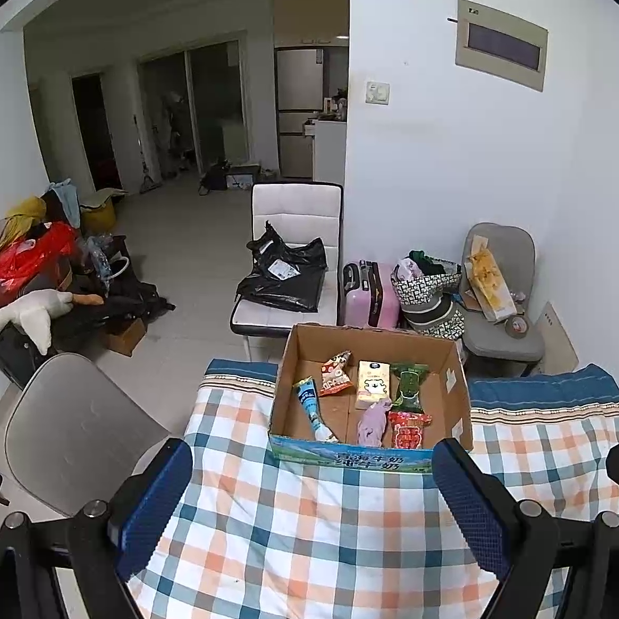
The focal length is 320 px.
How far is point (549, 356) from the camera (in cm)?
116.0
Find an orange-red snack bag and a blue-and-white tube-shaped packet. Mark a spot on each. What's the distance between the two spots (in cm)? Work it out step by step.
Orange-red snack bag: at (336, 374), depth ≈ 64.4 cm
Blue-and-white tube-shaped packet: at (311, 408), depth ≈ 62.1 cm
Difference across the image ≈ 8.2 cm
Depth difference = 64.4 - 62.1 = 2.3 cm
Total distance = √(difference across the image² + depth difference²) = √(8.2² + 2.3²) = 8.5 cm
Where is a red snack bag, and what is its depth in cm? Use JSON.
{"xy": [408, 429], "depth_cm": 57.9}
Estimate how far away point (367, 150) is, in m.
1.136
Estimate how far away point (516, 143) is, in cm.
94.6
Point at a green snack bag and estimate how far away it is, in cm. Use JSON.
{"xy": [409, 387], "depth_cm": 62.4}
